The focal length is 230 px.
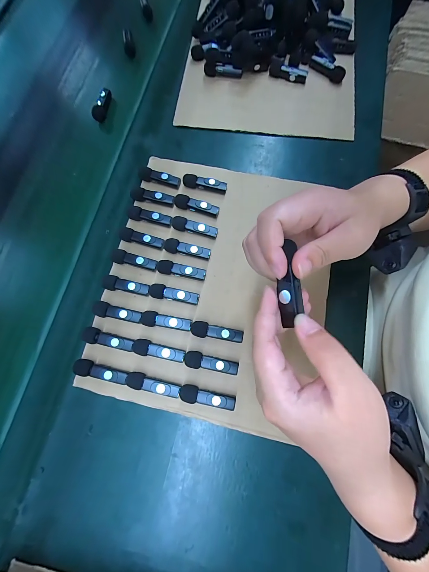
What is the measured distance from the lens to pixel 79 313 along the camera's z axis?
30.6cm

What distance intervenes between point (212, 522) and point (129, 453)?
4.62 inches

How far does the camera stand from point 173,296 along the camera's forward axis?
0.303 meters

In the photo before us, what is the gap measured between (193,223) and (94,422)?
0.924 ft

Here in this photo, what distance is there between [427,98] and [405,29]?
0.506 ft

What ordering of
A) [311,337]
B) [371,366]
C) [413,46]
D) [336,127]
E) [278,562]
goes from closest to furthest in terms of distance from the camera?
[311,337], [278,562], [371,366], [336,127], [413,46]

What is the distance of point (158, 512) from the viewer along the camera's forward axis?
10.21 inches

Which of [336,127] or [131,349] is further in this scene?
[336,127]

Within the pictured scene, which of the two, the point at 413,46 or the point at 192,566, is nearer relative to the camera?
the point at 192,566

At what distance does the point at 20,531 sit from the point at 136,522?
4.92 inches

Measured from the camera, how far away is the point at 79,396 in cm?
28.9

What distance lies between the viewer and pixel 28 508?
26.0 cm

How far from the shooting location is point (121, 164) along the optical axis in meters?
0.388

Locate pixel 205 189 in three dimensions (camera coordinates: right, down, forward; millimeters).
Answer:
(-14, -144, 351)

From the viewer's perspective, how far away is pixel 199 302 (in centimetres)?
31.4

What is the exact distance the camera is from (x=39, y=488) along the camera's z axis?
0.872 feet

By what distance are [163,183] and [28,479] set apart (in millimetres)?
411

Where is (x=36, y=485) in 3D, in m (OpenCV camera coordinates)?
(-0.203, 0.228, 0.267)

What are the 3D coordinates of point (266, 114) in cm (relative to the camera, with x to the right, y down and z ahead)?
(8.9, -29.5, 40.2)

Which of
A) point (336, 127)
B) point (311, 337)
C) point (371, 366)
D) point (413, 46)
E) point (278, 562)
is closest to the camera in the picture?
point (311, 337)

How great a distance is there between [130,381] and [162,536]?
0.165m

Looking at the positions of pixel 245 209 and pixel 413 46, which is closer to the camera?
pixel 245 209

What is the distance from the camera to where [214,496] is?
26.3cm
